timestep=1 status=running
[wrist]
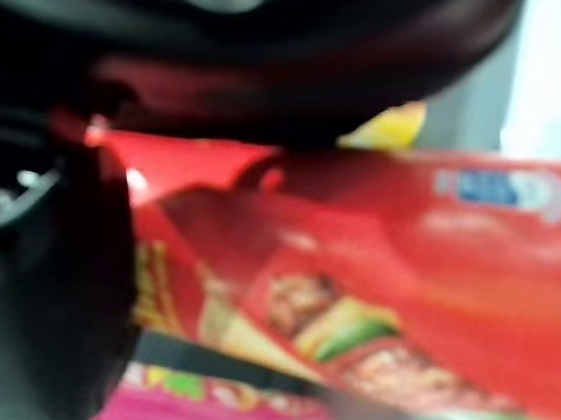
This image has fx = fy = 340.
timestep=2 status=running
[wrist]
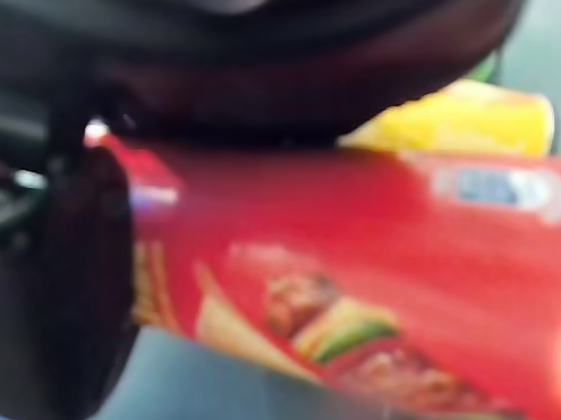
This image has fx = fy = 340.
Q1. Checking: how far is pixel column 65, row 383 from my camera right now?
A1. Approx. 0.076 m.

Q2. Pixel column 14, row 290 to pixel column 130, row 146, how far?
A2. Approx. 0.045 m.

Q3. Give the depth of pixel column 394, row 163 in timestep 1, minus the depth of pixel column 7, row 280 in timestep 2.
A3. 0.026 m.

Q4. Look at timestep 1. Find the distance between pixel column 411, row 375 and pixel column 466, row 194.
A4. Approx. 0.040 m.

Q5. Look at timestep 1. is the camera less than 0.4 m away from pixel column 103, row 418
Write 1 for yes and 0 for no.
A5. 1

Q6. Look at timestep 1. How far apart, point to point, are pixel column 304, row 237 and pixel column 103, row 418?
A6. Approx. 0.216 m.

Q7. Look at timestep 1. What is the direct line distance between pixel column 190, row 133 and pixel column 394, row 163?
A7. Approx. 0.048 m.

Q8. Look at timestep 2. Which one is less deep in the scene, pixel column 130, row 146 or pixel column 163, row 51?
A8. Pixel column 163, row 51.

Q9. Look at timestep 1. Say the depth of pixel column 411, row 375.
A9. Approx. 0.075 m.

